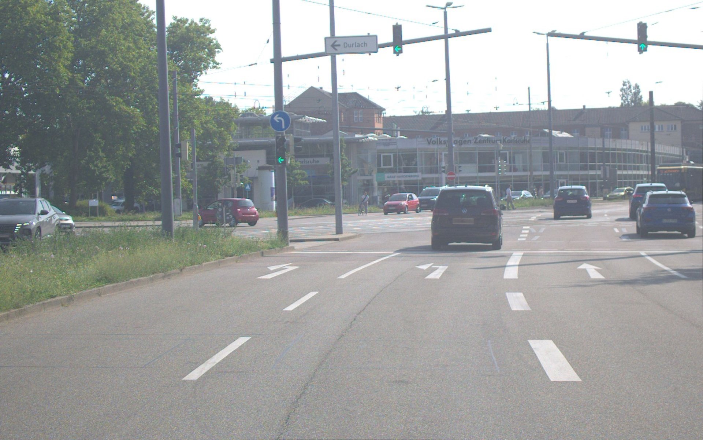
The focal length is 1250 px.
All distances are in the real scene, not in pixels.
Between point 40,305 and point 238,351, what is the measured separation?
14.0 feet

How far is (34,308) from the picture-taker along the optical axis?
50.0 feet

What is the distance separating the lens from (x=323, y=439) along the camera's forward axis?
312 inches

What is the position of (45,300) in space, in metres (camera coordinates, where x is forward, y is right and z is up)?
(16.14, -3.91, -1.08)

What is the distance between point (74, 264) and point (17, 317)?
622cm

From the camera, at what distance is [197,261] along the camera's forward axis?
77.5ft

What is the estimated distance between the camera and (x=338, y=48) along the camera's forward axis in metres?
35.5

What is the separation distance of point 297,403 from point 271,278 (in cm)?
1321

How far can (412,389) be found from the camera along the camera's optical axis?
9924 millimetres

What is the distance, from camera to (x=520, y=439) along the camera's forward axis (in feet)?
26.0

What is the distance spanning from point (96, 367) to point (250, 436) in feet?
11.4

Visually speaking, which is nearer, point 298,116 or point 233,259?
point 233,259

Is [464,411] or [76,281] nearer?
[464,411]

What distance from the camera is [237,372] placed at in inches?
425

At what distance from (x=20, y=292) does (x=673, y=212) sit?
29.5m

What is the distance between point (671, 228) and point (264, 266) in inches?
778

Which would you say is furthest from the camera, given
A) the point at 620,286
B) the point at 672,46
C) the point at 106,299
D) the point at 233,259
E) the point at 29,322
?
the point at 672,46

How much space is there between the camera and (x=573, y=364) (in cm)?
1134

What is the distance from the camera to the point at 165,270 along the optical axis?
70.5ft

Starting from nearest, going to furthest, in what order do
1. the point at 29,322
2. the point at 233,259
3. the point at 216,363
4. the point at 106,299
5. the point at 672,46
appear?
the point at 216,363
the point at 29,322
the point at 106,299
the point at 233,259
the point at 672,46

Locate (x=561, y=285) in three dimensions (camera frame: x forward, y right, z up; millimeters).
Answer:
(20592, 3480, -1145)

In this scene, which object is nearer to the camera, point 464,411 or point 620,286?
point 464,411

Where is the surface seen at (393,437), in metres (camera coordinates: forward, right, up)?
(7.95, 0.28, -1.39)
